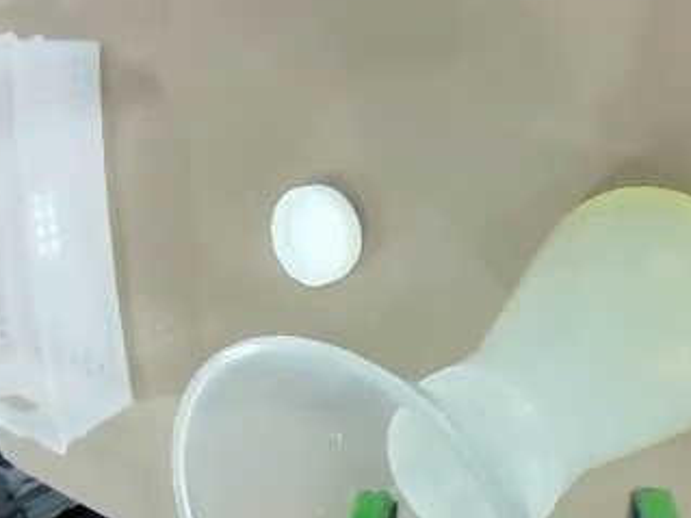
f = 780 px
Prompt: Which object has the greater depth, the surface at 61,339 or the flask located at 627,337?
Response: the surface at 61,339

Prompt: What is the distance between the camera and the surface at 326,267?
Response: approximately 42.0 centimeters

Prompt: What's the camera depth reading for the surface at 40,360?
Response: approximately 66.3 centimeters

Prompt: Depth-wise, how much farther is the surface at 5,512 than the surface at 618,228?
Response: approximately 142.8 centimeters

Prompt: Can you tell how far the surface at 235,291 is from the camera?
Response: approximately 48.1 centimeters

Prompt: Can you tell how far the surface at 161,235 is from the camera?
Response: approximately 51.5 centimeters

